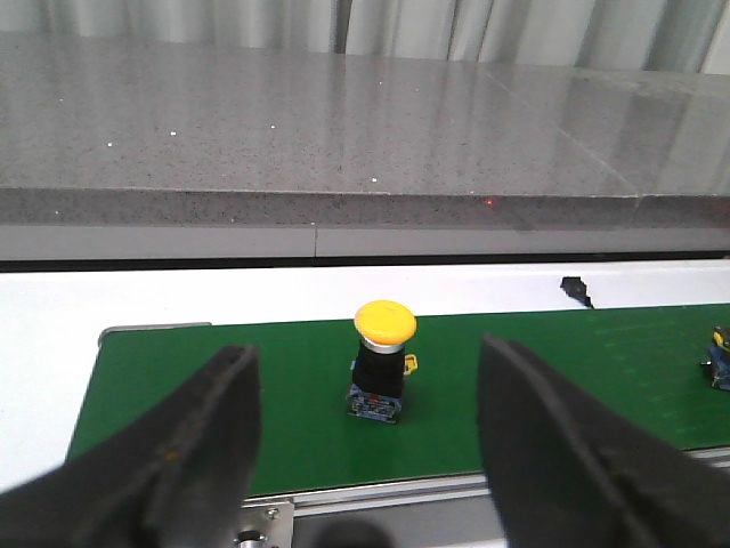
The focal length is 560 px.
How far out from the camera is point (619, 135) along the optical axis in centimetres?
83.6

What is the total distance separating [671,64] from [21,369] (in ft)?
4.45

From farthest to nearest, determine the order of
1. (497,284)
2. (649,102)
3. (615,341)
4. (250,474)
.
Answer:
1. (649,102)
2. (497,284)
3. (615,341)
4. (250,474)

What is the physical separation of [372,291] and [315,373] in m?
0.22

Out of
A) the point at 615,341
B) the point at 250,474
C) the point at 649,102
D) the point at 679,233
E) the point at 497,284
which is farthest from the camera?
the point at 649,102

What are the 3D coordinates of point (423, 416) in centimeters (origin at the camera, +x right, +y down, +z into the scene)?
(3.8, 11.1, 37.3)

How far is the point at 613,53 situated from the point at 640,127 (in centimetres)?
44.3

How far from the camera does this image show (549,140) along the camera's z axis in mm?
788

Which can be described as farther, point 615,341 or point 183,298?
point 183,298

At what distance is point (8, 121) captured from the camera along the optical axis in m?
0.68

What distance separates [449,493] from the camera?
1.122 ft

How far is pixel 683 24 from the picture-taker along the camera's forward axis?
3.996 ft

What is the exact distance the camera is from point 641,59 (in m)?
1.25

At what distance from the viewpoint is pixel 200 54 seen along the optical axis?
104.2 cm

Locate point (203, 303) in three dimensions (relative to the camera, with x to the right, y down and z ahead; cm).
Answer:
(-16.4, 5.5, 56.7)

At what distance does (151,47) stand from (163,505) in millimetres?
1126

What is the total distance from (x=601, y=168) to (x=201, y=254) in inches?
19.76

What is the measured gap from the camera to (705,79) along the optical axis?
1.24m

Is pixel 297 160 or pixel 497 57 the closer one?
pixel 297 160

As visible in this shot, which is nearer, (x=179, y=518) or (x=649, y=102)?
(x=179, y=518)

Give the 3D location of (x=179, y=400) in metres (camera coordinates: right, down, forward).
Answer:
(-0.029, 0.024, 0.087)

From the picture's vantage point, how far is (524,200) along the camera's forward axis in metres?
0.63

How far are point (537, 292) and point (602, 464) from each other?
0.58 meters
